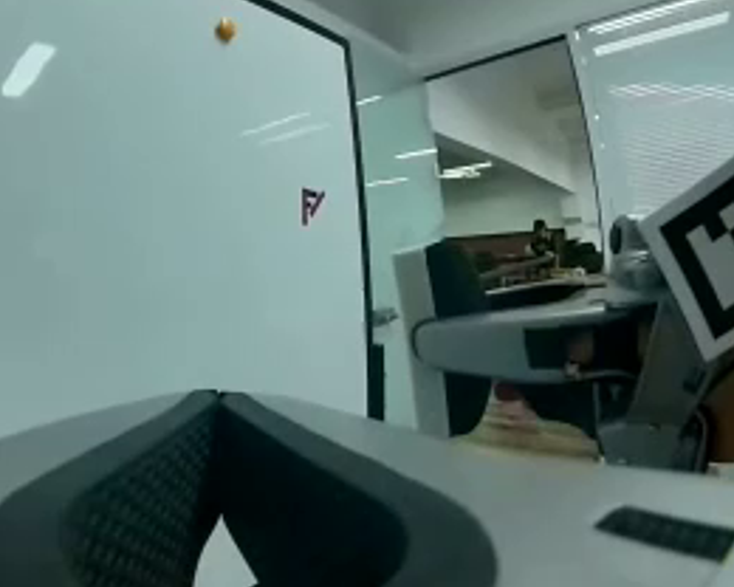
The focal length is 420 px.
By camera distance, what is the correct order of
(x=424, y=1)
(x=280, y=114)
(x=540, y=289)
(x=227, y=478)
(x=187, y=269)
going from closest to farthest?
(x=227, y=478) → (x=540, y=289) → (x=187, y=269) → (x=280, y=114) → (x=424, y=1)

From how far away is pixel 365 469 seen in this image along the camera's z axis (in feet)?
0.274

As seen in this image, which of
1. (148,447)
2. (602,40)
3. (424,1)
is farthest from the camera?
(424,1)

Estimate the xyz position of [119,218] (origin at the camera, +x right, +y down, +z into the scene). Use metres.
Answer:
(-0.251, -0.070, 0.384)

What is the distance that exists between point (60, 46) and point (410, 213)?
2213mm

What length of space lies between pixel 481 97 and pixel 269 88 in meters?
2.637

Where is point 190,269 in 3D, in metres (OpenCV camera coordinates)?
(-0.200, -0.022, 0.467)

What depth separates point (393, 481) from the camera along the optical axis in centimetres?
8.1

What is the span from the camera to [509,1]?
2236 millimetres

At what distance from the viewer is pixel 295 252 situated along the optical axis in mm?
625

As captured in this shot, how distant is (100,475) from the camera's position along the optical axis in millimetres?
65

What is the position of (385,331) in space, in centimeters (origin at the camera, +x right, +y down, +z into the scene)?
(8.8, 18.0, 211.5)

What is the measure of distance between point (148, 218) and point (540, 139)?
9.338 feet

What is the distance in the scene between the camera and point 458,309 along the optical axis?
251 mm

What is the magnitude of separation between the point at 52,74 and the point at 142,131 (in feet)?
0.389

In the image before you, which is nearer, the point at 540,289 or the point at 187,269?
the point at 540,289

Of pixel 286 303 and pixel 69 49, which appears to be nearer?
pixel 69 49

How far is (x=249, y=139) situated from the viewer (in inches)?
21.14

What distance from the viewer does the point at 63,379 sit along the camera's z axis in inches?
13.63

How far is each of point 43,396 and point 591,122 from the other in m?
2.603

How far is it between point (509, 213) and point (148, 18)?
2.995 meters

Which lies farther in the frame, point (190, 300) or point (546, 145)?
point (546, 145)

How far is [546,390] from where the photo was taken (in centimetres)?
27.0
